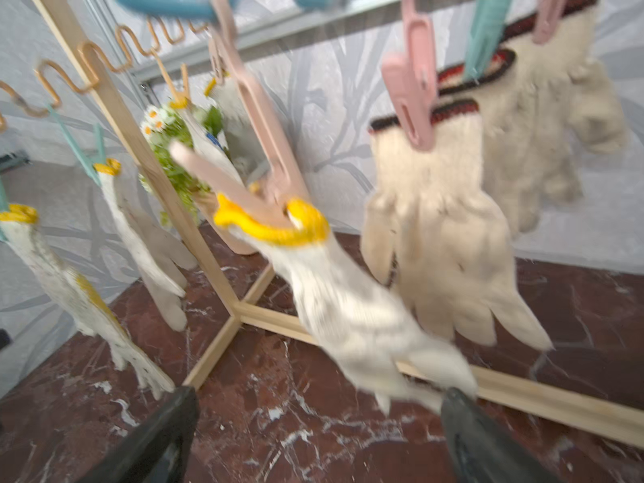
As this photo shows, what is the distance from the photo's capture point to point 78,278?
9.87 inches

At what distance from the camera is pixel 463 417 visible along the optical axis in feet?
0.267

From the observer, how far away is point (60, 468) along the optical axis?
389 millimetres

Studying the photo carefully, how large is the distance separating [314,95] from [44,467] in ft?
2.340

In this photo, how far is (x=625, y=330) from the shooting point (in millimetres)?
352

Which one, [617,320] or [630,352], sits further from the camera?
[617,320]

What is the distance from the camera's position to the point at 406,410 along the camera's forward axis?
13.43 inches

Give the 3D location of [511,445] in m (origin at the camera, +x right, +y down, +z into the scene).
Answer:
(0.047, 0.047, 0.068)

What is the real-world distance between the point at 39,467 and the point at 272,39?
0.743 metres

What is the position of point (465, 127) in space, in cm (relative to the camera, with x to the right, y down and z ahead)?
(9.5, -7.0, 18.3)

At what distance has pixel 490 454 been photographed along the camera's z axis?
0.069 metres

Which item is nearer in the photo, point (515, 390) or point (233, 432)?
point (515, 390)

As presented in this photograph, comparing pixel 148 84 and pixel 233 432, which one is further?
pixel 148 84

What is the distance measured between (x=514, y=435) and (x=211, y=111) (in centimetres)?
60.2

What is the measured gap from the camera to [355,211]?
2.077 ft

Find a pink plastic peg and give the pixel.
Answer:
[272, 158]

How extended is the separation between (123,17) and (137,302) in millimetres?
607

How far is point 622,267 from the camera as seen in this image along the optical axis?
1.352 ft
